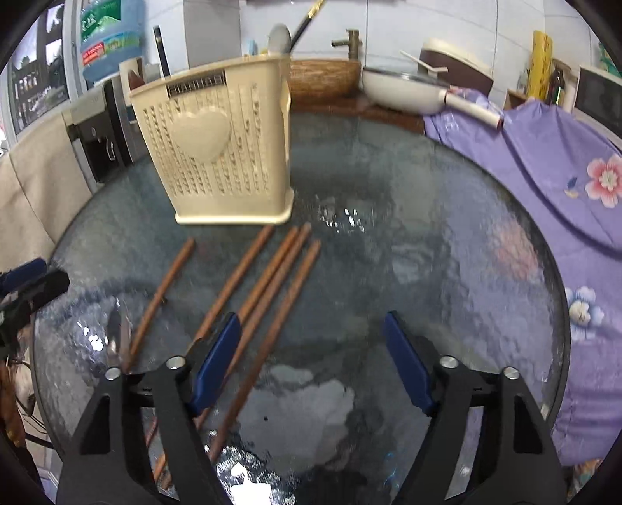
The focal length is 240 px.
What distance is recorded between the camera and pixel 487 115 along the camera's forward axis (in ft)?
1.359

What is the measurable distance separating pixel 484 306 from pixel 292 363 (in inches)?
6.50

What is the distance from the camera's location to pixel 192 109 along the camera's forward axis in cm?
14.8

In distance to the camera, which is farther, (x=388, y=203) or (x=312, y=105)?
(x=312, y=105)

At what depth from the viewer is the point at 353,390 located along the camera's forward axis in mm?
129

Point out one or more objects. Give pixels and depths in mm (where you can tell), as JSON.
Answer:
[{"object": "purple flowered cloth", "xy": [544, 163]}, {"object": "white pan", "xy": [404, 93], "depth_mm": 513}, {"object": "woven basket", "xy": [327, 78], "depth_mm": 576}]

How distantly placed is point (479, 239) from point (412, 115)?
535 millimetres

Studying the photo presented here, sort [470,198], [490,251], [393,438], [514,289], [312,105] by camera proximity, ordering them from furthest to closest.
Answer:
1. [312,105]
2. [470,198]
3. [490,251]
4. [514,289]
5. [393,438]

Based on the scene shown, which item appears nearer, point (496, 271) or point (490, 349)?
point (490, 349)

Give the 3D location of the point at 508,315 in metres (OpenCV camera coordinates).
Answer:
(0.177, 0.058, 0.154)

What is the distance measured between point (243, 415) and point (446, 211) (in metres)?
0.288

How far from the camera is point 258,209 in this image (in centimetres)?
22.7

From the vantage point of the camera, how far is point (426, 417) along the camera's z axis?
0.111 metres

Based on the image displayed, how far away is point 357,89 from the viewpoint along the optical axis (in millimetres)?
729

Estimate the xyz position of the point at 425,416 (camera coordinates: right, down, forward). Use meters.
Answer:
(0.073, 0.105, 0.111)

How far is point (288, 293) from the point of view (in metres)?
0.180

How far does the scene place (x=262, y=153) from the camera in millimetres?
182

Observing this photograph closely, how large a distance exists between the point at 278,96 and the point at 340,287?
153mm
